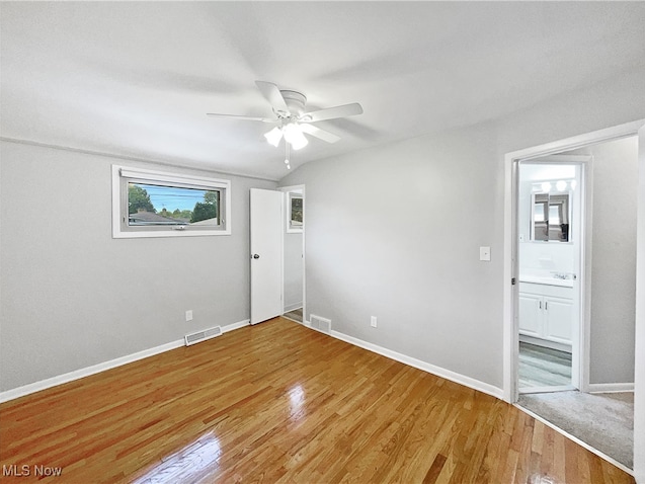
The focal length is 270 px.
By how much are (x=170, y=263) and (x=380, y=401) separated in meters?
2.74

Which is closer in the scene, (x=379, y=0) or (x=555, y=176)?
(x=379, y=0)

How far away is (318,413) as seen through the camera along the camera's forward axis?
2067 millimetres

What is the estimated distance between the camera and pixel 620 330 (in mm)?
2285

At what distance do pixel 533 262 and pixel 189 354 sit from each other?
14.6ft

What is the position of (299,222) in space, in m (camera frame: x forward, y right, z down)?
(4.87, -0.42, -0.36)

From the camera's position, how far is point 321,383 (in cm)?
248

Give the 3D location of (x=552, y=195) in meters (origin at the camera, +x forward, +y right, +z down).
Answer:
(3.40, 2.95, -0.59)

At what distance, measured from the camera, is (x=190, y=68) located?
1579 millimetres

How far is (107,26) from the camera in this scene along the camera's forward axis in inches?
49.9

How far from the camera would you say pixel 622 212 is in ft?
7.41

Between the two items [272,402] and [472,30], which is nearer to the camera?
[472,30]

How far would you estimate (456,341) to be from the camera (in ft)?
8.26

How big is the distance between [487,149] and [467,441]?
2242mm

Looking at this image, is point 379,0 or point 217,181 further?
point 217,181

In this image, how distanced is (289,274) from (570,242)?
395cm

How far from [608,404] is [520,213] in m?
2.32

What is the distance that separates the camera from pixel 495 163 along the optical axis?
7.33 ft

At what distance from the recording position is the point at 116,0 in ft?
3.72

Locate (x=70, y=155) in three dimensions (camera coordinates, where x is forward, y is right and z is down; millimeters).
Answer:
(2508, -2372, -815)

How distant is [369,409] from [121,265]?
9.31 feet

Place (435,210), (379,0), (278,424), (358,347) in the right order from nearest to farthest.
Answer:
(379,0)
(278,424)
(435,210)
(358,347)

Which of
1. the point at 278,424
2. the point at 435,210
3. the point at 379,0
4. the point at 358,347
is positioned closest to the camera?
the point at 379,0
